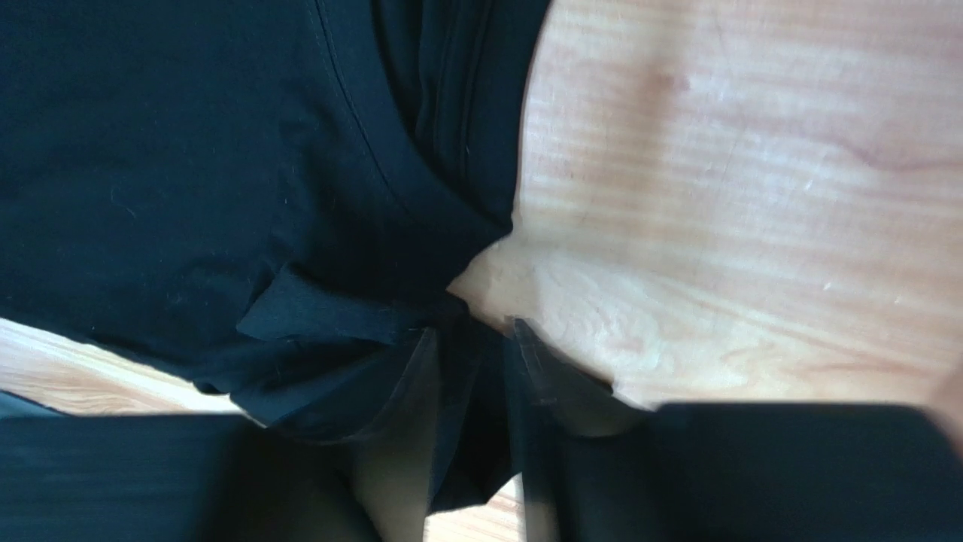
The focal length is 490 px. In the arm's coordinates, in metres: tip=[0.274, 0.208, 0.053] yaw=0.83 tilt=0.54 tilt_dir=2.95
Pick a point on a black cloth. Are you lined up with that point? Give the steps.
Black cloth: at (259, 147)
Going straight down, the gripper lands at: (504, 276)
Gap right in the picture ~ -0.098 m
Gap up in the picture ~ 0.043 m
Picture right, in the arm's axes = (cos(yaw), sin(yaw)) = (cos(0.83), sin(0.83)) = (0.675, 0.738)
Picture up, in the arm's axes = (-sin(yaw), cos(yaw)) = (-0.738, 0.675)
Move = gap right * picture right + gap up * picture up = -0.098 * (0.675, 0.738) + 0.043 * (-0.738, 0.675) = (-0.098, -0.043) m
Target = tip + move = (0.274, 0.208) + (-0.098, -0.043) = (0.176, 0.165) m
Distance to move = sqrt((-0.098)**2 + (-0.043)**2) = 0.107 m
Lined up (within 0.02 m)? 0.107 >= 0.02, so no
